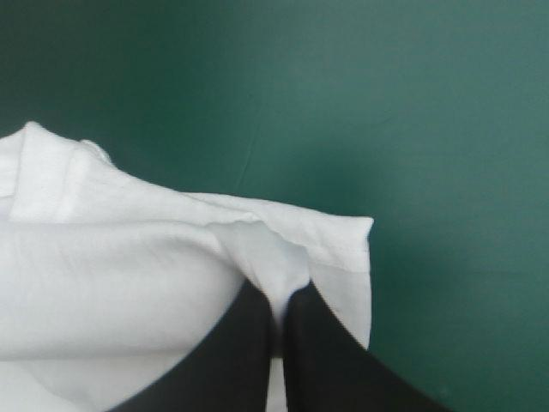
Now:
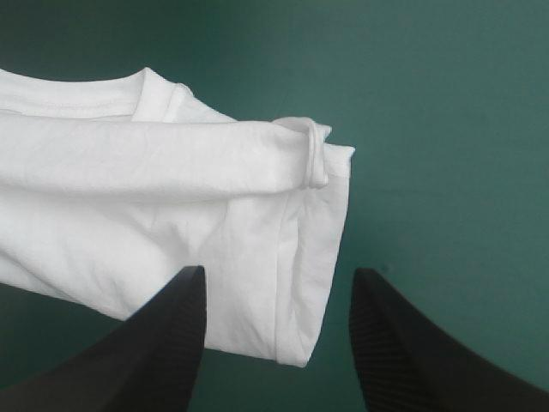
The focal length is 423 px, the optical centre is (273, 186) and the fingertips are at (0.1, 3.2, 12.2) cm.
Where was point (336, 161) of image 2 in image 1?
[344, 246]
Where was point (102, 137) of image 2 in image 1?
out of view
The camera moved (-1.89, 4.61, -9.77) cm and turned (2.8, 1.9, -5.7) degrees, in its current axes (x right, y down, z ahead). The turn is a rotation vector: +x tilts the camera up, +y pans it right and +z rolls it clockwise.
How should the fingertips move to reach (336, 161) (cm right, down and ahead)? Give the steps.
In image 1: (344, 246)
Lens distortion: small
With the camera's turn undone = (344, 246) rotated by (-2.8, -1.9, 5.7) degrees = (323, 273)
Parallax in y = 273 - 161 = 112 px
Pixels from centre = 273 - 186 = 87 px
Depth = (focal length × move down - pixels from centre × move ahead) / parallax = (423 × 4.61 - 87 × (-9.77)) / 112 = (1950.03 - (-849.99)) / 112 = 2800.02 / 112 = 25.0 cm
Right of the camera = (x - centre x) × depth / focal length = (336 - 273) × 25.0 / 423 = 3.7 cm
Down from the camera = (y - centre y) × depth / focal length = (161 - 186) × 25.0 / 423 = -1.5 cm
Offset = (right, down, depth) - fingertips = (3.7, -1.5, 25.0) - (0.1, 3.2, 12.2) = (3.6, -4.7, 12.8) cm
Between the fingers? no
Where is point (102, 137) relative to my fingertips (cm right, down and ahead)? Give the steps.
In image 1: out of view, so can't triangulate
Depth ≈ 24.9 cm
Right of the camera = (x - centre x) × depth / focal length = (102 - 273) × 24.9 / 423 = -10.1 cm
Down from the camera = (y - centre y) × depth / focal length = (137 - 186) × 24.9 / 423 = -2.9 cm
Offset = (right, down, depth) - fingertips = (-10.1, -2.9, 24.9) - (0.1, 3.2, 12.2) = (-10.2, -6.1, 12.7) cm
Between the fingers? no
